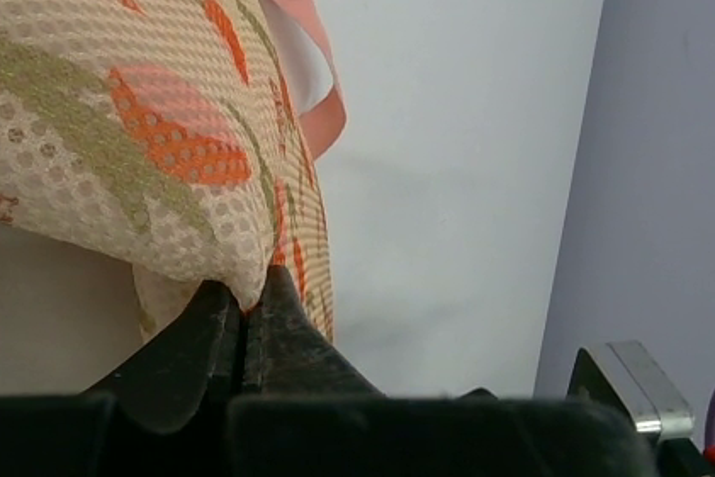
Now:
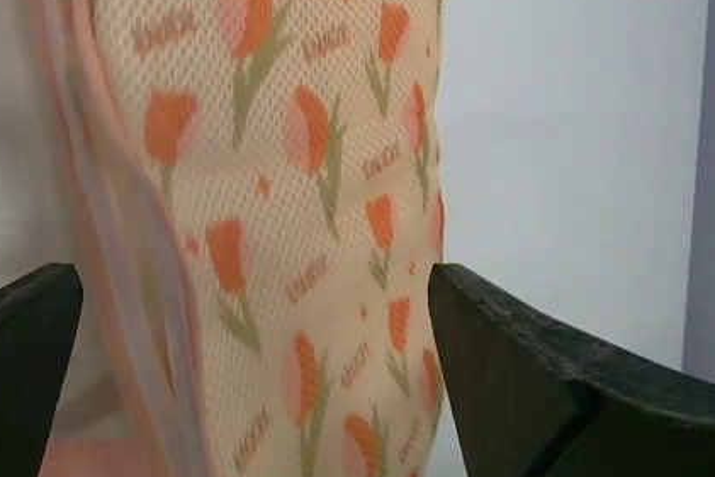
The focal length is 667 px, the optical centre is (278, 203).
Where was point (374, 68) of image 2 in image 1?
moved
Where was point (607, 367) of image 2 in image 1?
on the gripper
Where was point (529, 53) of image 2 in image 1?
[455, 62]
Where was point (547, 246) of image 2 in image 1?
[445, 250]
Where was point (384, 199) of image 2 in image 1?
moved
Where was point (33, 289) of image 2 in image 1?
on the gripper
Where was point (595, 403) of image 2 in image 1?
on the gripper
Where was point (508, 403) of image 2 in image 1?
on the gripper
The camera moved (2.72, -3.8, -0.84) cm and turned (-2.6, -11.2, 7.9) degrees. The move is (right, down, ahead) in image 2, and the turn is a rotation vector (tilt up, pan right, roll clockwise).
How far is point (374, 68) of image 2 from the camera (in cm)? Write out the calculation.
Same point in image 1: it moved, so can't triangulate
Depth by eye ≈ 21.4 cm
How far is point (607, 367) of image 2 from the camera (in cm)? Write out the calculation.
Same point in image 1: it moves with the camera, so can't triangulate
Depth by eye ≈ 8.5 cm
